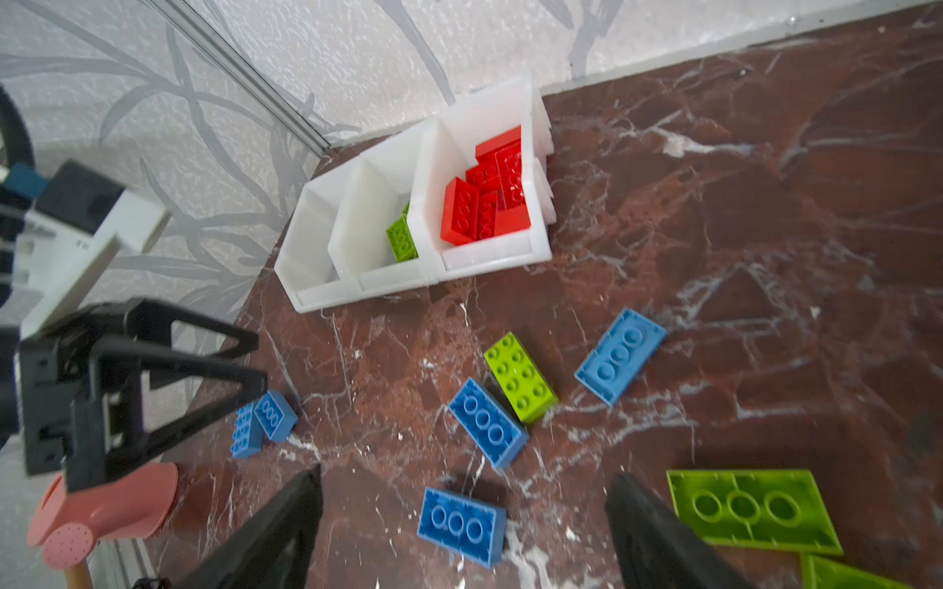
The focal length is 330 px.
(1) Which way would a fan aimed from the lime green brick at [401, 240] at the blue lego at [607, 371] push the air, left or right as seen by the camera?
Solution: right
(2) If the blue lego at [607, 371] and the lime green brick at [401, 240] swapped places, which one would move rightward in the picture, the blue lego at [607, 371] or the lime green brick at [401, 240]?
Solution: the lime green brick
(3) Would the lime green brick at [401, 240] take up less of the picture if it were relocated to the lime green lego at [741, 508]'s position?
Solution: no
